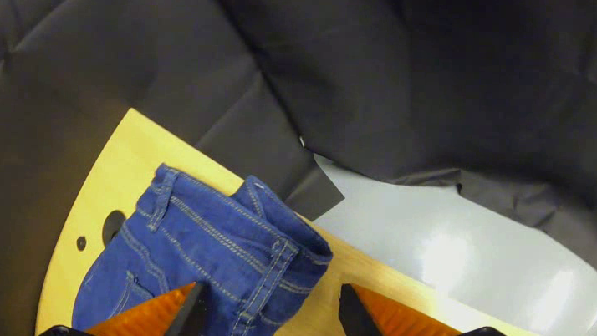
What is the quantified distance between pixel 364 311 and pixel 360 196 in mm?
957

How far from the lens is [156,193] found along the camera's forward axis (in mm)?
207

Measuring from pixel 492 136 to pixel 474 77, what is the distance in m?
0.188

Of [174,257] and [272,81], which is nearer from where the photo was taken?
[174,257]

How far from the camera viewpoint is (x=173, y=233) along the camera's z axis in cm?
18.8

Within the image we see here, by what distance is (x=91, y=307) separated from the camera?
0.603 ft

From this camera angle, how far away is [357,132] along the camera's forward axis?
63.2cm

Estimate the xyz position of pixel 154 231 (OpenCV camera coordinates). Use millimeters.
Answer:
(-120, 61, 196)

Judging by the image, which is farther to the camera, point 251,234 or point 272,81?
point 272,81

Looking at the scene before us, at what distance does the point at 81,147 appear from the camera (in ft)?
0.944

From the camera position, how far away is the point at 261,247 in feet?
0.537

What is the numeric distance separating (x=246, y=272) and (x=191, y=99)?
38.0 centimetres

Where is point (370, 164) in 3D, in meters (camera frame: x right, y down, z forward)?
(0.220, -0.014, 0.794)

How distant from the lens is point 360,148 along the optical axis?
71.0 centimetres

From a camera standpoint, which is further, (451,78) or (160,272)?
(451,78)

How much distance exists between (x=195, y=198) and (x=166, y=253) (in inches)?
2.22

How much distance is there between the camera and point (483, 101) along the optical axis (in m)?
0.369
